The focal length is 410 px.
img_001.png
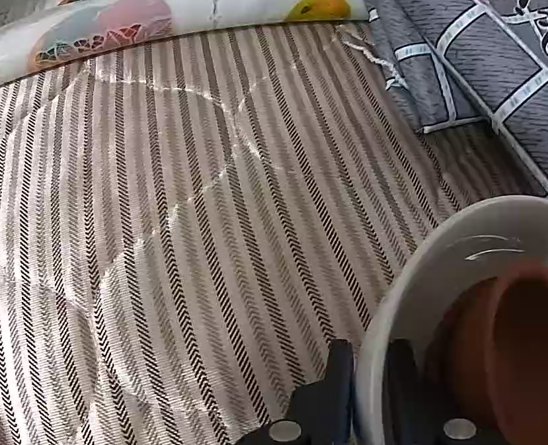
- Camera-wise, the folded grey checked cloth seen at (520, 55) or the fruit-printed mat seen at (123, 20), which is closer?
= folded grey checked cloth
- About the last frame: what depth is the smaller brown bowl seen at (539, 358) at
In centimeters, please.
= 10.9
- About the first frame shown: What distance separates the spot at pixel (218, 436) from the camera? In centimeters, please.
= 12.3
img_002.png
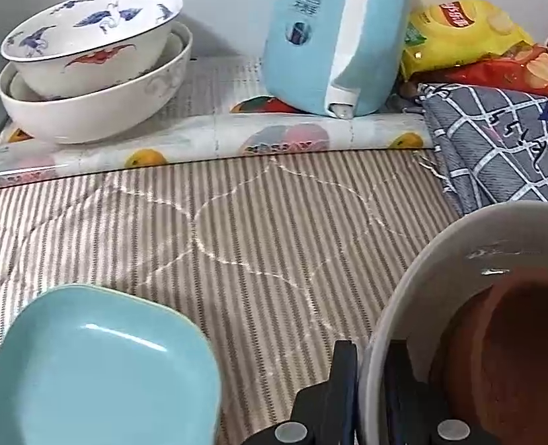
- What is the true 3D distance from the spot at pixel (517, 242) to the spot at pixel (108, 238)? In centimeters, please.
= 27.6
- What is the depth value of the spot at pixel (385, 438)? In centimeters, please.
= 7.8
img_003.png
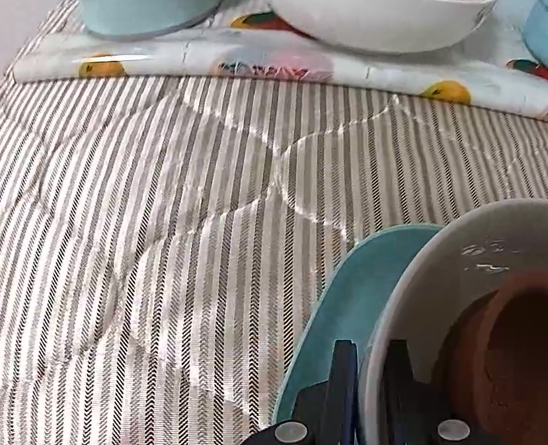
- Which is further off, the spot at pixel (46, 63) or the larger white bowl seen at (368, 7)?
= spot at pixel (46, 63)
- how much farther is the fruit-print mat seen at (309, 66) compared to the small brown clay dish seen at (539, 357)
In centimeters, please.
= 14.4
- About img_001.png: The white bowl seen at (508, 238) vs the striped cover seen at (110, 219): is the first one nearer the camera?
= yes
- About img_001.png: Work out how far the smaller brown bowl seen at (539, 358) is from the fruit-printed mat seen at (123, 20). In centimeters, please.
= 23.6
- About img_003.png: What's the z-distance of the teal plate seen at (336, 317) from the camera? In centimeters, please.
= 14.9
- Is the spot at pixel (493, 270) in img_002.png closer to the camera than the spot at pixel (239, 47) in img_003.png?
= yes
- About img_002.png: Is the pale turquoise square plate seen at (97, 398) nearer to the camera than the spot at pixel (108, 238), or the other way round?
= pale turquoise square plate seen at (97, 398)
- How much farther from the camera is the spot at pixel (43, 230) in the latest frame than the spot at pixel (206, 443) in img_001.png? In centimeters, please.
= 8.6
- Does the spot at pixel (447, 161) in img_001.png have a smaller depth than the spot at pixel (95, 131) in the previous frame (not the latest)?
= yes
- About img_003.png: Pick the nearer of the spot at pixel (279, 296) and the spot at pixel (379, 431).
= spot at pixel (379, 431)
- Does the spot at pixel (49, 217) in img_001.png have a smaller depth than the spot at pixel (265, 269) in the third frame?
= yes
